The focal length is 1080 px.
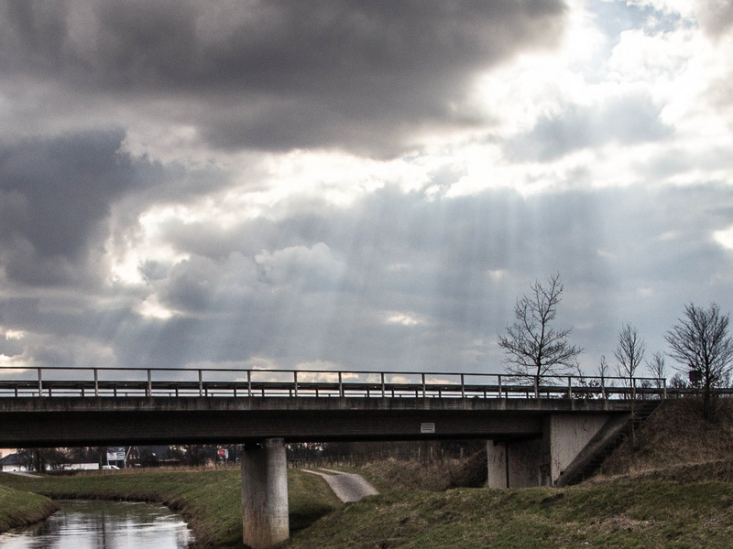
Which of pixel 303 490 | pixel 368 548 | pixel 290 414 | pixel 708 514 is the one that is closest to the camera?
pixel 708 514

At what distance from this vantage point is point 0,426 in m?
43.0

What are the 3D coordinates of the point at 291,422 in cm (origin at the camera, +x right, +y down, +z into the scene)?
(-346, 689, 4954)

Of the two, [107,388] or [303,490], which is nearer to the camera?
[107,388]

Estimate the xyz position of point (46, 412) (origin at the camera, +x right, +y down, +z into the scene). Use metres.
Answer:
(-13.09, 5.66, 43.59)

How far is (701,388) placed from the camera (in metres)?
66.0

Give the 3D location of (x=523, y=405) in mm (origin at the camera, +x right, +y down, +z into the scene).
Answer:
(8271, 6960, 56371)

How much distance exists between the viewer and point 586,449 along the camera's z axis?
191ft

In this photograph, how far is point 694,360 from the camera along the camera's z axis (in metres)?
68.3

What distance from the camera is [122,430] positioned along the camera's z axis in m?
45.6

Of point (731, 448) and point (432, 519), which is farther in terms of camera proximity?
point (731, 448)

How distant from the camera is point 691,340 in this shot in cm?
6911

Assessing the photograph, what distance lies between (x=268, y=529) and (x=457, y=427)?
11.1 metres

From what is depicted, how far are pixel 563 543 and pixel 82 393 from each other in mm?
20874

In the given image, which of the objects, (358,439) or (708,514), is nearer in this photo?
(708,514)

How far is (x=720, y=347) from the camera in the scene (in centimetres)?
6916

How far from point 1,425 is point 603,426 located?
107 ft

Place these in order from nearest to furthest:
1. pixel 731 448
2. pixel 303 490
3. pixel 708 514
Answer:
pixel 708 514 → pixel 731 448 → pixel 303 490

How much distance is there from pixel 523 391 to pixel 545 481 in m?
5.00

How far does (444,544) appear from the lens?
3869 centimetres

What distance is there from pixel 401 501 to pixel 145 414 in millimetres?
12035

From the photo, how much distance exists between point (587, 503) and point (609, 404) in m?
22.0

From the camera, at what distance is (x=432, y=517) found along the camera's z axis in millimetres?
43320
